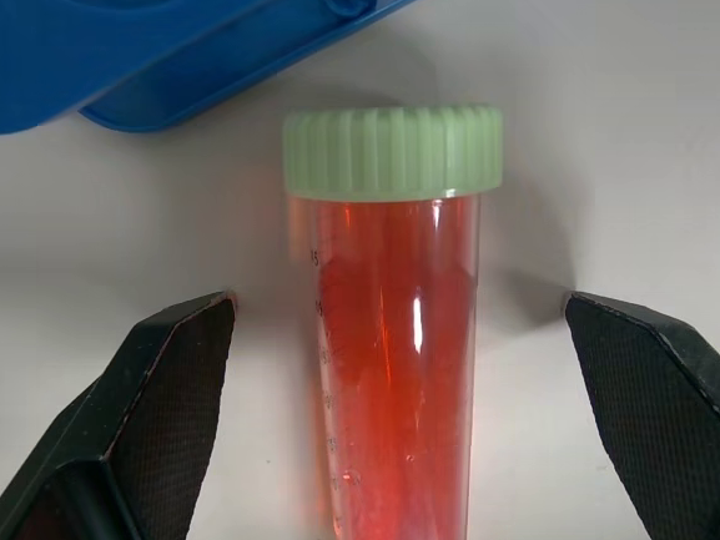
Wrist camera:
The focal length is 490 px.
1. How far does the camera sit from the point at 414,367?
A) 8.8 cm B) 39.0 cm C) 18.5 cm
A) 8.8 cm
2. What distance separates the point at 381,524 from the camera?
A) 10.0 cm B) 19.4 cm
A) 10.0 cm
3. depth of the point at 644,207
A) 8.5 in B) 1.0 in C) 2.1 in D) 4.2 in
D) 4.2 in
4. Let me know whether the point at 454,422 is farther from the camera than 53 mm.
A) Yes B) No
A) Yes
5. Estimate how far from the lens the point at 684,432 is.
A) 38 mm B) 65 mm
B) 65 mm
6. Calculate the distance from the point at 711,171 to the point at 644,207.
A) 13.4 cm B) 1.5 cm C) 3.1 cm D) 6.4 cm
B) 1.5 cm
